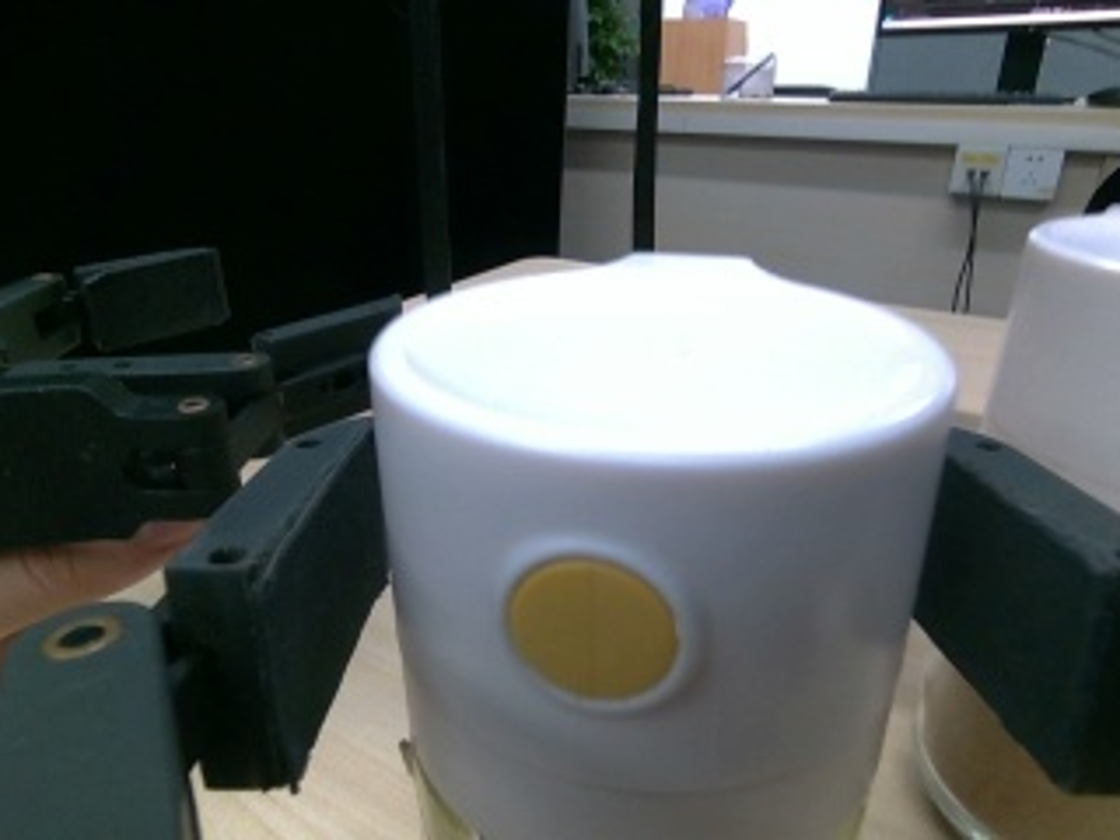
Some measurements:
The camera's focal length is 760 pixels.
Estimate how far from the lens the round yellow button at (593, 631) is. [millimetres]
About 68 mm.
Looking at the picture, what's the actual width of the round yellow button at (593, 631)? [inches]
About 0.6 in.
